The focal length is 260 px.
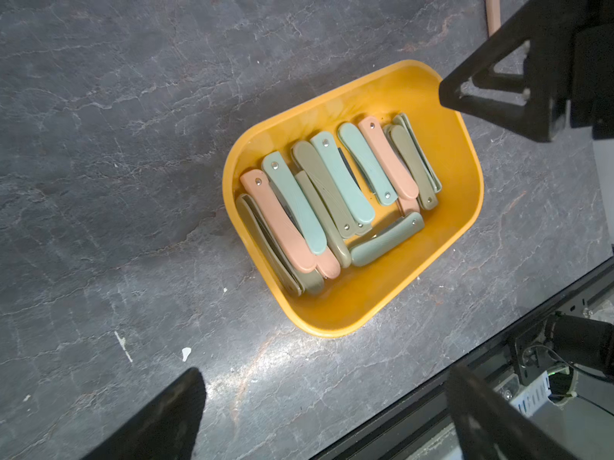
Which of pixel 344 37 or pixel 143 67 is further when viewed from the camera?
pixel 344 37

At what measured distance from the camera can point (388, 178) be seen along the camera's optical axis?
0.284 metres

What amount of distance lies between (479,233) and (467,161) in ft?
0.431

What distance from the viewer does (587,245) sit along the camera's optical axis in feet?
1.429

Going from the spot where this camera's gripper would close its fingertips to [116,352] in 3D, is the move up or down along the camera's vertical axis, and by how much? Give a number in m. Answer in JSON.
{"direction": "down", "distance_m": 0.037}

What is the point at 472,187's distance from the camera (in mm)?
263

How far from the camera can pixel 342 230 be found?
9.87 inches

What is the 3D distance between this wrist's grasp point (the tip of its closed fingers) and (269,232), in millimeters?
146

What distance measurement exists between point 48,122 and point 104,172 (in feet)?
0.151

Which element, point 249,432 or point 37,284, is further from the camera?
point 249,432

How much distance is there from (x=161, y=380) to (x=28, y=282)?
4.47 inches

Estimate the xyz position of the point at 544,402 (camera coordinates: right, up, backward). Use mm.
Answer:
(361, -245, -362)

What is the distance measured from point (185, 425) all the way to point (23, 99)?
24.8cm

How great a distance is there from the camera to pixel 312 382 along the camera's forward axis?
25.5cm

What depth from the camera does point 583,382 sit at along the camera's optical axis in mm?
391

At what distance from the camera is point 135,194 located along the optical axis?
21.8cm

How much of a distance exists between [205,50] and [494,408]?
30.1 cm

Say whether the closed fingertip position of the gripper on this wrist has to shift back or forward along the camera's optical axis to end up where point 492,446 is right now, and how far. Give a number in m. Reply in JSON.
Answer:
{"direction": "back", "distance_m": 0.027}

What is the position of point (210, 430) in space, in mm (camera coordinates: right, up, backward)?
(-81, -161, -223)

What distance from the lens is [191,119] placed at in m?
0.234

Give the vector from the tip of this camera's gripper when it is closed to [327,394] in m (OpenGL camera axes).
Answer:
(0.015, -0.105, -0.165)

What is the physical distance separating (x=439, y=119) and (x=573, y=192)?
375 mm

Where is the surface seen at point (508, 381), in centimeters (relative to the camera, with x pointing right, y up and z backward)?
(28.3, -19.9, -33.9)

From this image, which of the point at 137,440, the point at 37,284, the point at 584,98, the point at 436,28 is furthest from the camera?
the point at 436,28

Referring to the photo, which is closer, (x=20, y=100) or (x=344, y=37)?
(x=20, y=100)

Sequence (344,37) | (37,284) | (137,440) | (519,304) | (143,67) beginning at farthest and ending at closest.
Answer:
(519,304)
(344,37)
(143,67)
(37,284)
(137,440)

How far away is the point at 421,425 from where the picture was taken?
11.46 inches
